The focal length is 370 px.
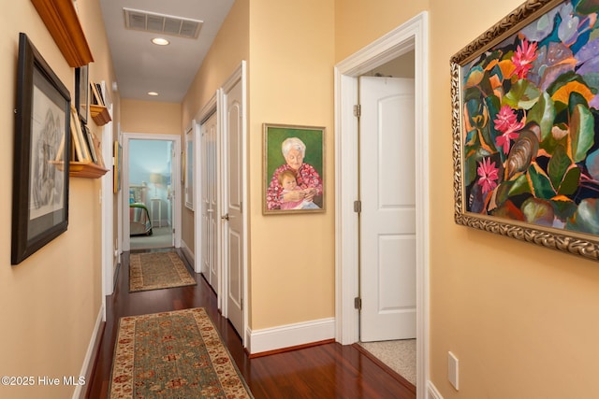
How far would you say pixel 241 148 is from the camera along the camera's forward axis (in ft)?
9.12

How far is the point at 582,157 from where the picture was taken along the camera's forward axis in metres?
0.97

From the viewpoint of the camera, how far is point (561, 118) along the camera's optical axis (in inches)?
40.8

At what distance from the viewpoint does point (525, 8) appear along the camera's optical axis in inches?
44.4

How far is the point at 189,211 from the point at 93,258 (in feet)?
10.5

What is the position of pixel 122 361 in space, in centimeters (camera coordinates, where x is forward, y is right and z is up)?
(249, -120, -109)

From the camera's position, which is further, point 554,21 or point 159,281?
point 159,281

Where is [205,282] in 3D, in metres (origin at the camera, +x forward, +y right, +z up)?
(4.51, -1.15, -1.02)

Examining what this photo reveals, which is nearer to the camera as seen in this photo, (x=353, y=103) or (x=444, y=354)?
(x=444, y=354)

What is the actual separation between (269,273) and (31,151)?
70.6 inches

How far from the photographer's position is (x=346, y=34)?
262cm

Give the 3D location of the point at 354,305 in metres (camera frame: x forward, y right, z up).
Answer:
(2.76, 0.41, -0.79)

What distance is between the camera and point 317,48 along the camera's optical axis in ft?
9.02

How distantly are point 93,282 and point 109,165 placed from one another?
149 cm

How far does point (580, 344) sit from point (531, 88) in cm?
77

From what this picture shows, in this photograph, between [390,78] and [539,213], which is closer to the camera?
[539,213]

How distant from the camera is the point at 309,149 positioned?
2.72m

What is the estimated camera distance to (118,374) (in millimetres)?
2314

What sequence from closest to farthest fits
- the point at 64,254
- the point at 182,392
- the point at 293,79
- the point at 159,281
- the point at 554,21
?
the point at 554,21 → the point at 64,254 → the point at 182,392 → the point at 293,79 → the point at 159,281

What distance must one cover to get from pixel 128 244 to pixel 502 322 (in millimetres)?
6391

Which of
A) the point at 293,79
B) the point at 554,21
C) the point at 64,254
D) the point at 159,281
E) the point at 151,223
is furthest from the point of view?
the point at 151,223

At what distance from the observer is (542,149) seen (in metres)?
1.10

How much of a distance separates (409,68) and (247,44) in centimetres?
136
